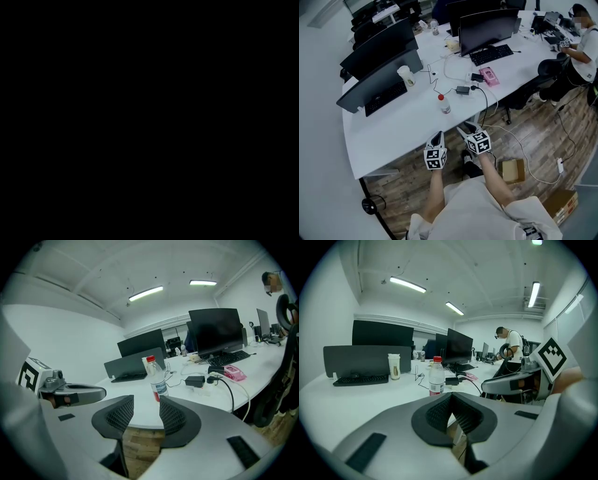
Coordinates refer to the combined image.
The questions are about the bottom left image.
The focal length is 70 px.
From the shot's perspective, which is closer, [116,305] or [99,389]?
[99,389]

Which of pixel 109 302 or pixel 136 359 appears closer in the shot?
pixel 136 359

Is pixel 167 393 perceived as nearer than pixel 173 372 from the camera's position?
Yes

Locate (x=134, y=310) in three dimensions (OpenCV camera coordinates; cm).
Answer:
(-74.0, -251.5, 306.8)

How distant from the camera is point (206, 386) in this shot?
26.9 centimetres

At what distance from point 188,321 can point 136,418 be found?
998mm

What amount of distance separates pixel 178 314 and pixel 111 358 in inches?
128.10

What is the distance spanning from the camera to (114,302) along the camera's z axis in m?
2.12

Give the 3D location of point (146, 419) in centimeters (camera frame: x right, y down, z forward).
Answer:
(-0.7, 23.7, 24.0)

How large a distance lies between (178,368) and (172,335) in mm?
3008

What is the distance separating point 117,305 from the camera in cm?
249.5

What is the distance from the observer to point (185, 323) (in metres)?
2.88

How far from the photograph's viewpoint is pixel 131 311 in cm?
309.4

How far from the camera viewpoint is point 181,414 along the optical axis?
60mm

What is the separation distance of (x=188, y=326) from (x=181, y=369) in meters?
0.53

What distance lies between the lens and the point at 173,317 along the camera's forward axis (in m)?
2.65

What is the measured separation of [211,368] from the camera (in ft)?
1.03
